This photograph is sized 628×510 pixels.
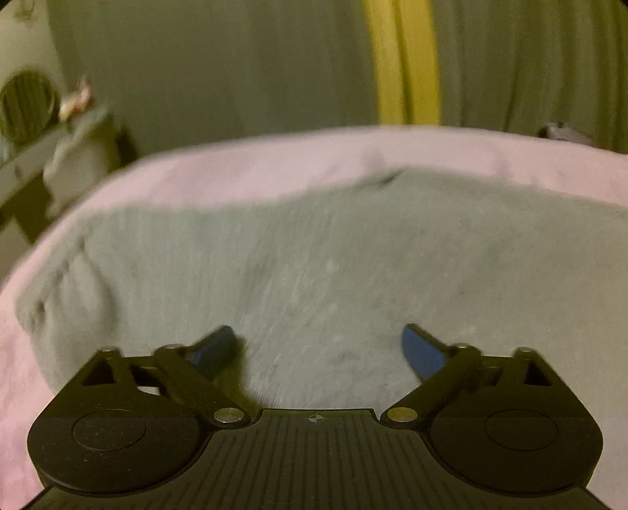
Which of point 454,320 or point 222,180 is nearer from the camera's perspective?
point 454,320

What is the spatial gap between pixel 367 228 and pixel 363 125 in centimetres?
100.5

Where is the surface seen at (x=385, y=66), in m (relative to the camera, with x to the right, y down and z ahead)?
(0.237, -0.693, 0.856)

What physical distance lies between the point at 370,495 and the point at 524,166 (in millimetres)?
375

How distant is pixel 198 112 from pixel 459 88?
1074 mm

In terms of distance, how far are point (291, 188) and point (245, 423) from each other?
27.8cm

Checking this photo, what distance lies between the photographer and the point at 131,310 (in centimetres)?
17.7

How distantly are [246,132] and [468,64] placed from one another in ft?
3.062

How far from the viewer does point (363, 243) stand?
0.589 ft

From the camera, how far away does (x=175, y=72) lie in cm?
99.6

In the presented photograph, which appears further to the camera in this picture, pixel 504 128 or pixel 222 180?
pixel 504 128

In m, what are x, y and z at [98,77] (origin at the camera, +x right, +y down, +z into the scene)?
(-1.191, -1.015, 1.021)

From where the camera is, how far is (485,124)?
0.897 m

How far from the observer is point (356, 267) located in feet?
0.553

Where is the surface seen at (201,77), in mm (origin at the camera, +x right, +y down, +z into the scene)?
(-493, -791, 1003)

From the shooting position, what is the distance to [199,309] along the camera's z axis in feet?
0.549

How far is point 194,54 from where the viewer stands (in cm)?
92.7

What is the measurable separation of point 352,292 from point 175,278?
0.122m

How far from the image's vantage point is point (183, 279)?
0.614ft

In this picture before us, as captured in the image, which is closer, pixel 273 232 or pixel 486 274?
pixel 486 274

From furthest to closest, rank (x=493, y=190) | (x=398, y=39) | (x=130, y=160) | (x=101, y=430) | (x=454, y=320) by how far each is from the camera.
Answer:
(x=130, y=160)
(x=398, y=39)
(x=493, y=190)
(x=454, y=320)
(x=101, y=430)

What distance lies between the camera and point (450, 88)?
0.824 metres

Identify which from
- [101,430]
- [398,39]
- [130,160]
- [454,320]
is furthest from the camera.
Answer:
[130,160]
